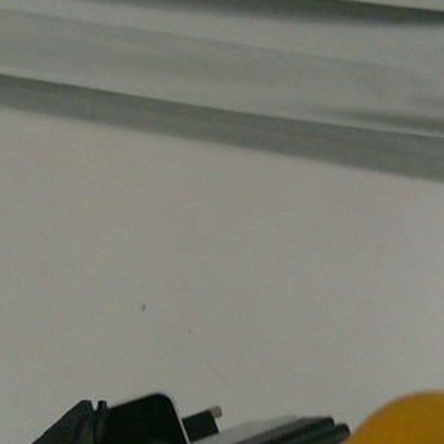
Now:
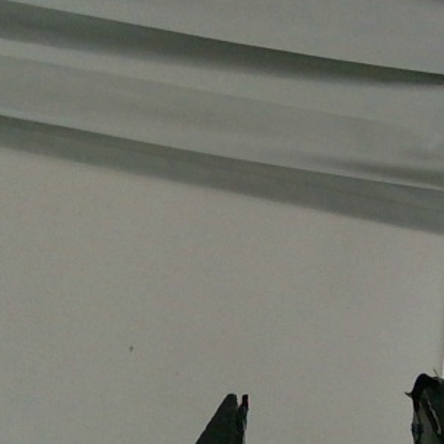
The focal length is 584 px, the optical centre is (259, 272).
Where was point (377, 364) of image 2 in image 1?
[391, 317]
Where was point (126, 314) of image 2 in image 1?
[137, 274]
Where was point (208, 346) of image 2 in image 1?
[220, 303]
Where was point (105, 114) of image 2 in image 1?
[108, 69]
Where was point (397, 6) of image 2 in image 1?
out of view
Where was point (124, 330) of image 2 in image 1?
[136, 290]
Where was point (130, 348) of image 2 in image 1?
[143, 307]
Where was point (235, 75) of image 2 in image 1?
[240, 20]
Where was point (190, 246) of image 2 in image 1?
[199, 203]
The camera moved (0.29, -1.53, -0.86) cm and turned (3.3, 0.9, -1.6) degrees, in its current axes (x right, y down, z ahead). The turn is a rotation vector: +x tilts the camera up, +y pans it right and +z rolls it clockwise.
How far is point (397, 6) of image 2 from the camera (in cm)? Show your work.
Match in image 1: out of view, so can't triangulate
Depth by eye ~ 51.5 cm
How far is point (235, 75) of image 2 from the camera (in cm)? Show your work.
Match in image 1: (240, 20)
Lens distortion: small
Without the rotation = (240, 20) rotated by (-3.3, -0.9, 1.6) degrees = (238, 58)
Disparity in y = 58 - 75 = -17 px
Pixels from centre = 58 - 272 = -214 px
Depth = (focal length * move down - pixels from centre * move ahead) / disparity = (584 * (-1.53) - (-214) * (-0.86)) / (-17) = (-893.52 - 184.04) / (-17) = -1077.56 / (-17) = 63.4 cm
